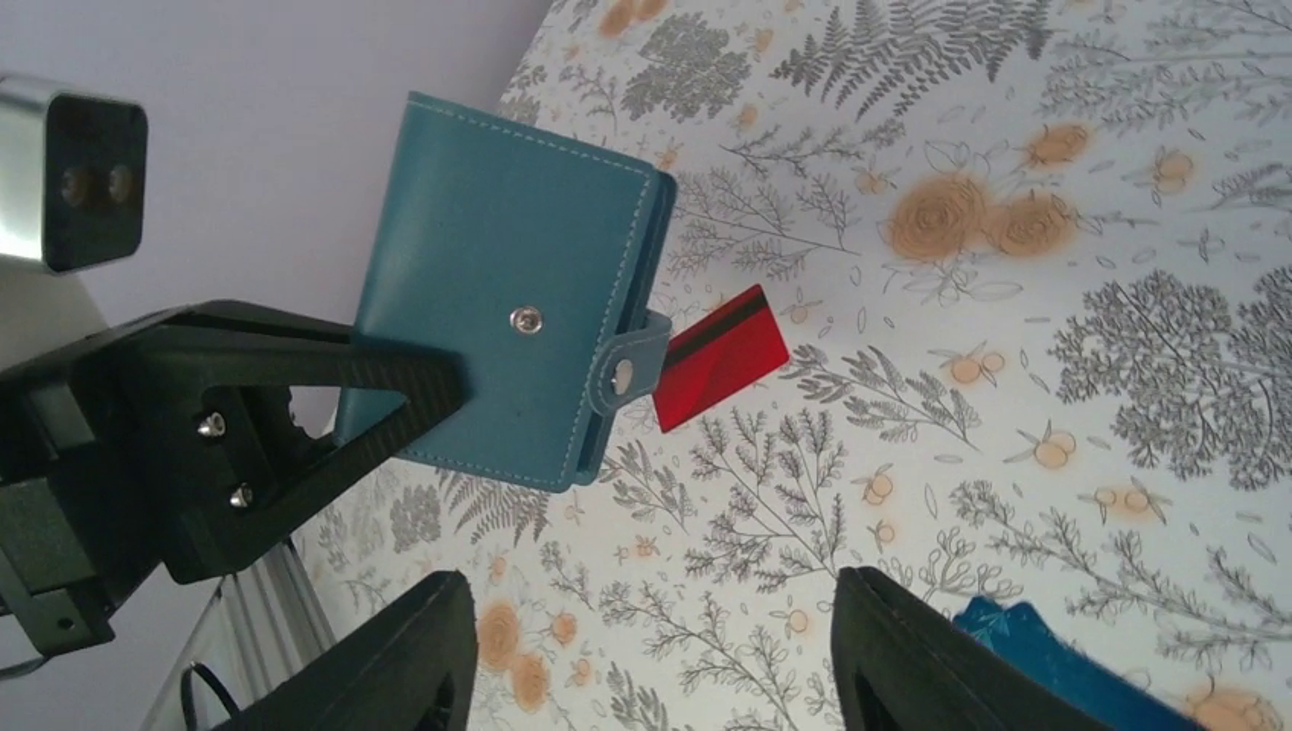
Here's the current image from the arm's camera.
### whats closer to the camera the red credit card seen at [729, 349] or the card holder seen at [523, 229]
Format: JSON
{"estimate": "card holder"}

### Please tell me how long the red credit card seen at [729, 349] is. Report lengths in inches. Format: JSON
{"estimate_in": 3.2}

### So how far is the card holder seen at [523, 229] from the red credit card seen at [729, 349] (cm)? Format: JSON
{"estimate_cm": 19.6}

